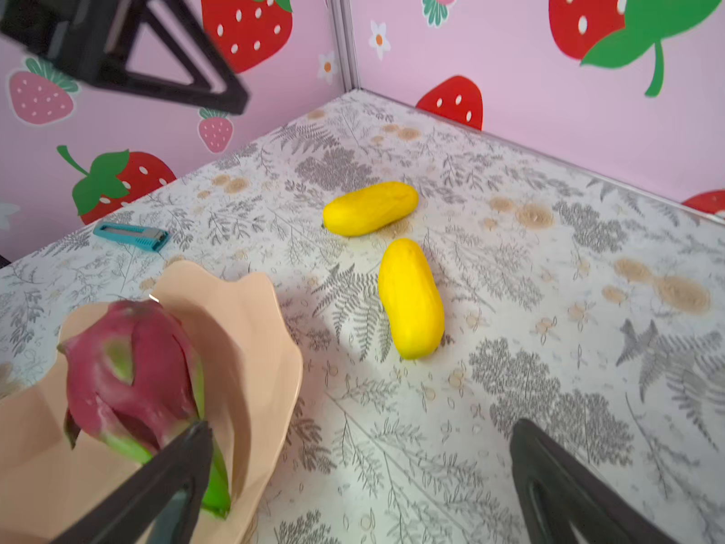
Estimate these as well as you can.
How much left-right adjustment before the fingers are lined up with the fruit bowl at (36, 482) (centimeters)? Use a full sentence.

In the left-right direction, the fruit bowl is displaced from the claw by 24.5 centimetres to the left.

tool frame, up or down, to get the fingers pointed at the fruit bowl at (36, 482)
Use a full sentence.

To aim directly at the fruit bowl at (36, 482), the end effector must shift, in its own frame, down.

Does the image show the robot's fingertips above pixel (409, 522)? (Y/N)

Y.

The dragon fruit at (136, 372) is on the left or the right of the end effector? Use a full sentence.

In the photo, the dragon fruit at (136, 372) is found to the left of the gripper.

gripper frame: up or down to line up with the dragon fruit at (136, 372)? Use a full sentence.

For pointing at the dragon fruit at (136, 372), the required vertical shift in gripper coordinates is down.

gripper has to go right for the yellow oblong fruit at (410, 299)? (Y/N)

Y

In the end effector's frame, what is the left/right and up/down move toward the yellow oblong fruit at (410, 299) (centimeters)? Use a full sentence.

To center the yellow oblong fruit at (410, 299) on the tool axis, the gripper moves 4.5 centimetres to the right and 5.8 centimetres down.

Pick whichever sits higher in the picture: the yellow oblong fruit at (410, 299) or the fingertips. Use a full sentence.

In the picture, the yellow oblong fruit at (410, 299) appears higher than the fingertips.

